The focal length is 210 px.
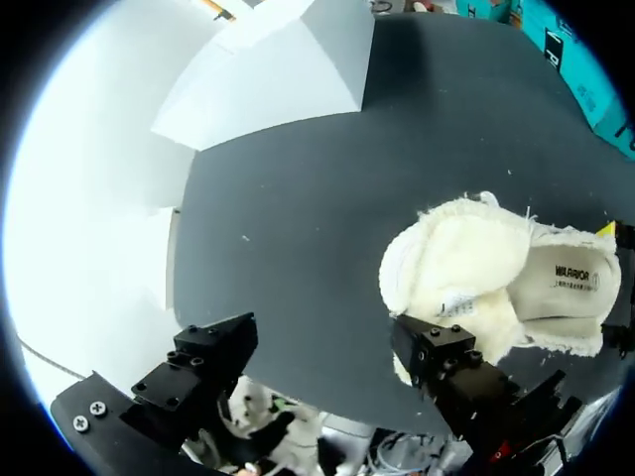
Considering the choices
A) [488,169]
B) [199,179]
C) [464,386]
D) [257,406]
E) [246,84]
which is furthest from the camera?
[257,406]

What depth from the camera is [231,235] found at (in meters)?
0.273

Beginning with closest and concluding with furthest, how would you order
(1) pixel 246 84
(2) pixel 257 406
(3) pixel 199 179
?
(1) pixel 246 84 → (3) pixel 199 179 → (2) pixel 257 406

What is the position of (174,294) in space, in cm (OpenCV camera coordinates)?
(-30.8, 10.5, 34.6)

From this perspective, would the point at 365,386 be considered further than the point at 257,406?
No

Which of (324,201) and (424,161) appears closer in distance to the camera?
(424,161)

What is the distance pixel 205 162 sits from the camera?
1.086ft

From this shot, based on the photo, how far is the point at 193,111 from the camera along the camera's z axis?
22.1 centimetres

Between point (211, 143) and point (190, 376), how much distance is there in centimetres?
41.1

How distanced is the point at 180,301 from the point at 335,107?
423mm

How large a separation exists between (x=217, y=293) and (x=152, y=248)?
0.784m

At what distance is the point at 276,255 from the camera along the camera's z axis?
23.7 cm

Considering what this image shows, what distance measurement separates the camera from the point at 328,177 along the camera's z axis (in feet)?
0.714

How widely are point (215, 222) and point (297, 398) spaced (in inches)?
10.82

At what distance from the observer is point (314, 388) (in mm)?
202

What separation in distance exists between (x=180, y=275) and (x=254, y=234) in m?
0.220

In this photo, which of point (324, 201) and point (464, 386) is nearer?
point (464, 386)

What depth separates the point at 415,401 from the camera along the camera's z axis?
15.4cm

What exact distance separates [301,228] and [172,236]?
341mm

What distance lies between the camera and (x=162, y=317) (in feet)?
3.194

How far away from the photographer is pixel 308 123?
0.782ft

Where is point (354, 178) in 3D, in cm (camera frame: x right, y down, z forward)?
(3.2, -6.6, 20.5)

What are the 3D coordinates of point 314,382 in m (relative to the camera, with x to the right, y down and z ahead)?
(-0.010, 0.159, 0.202)
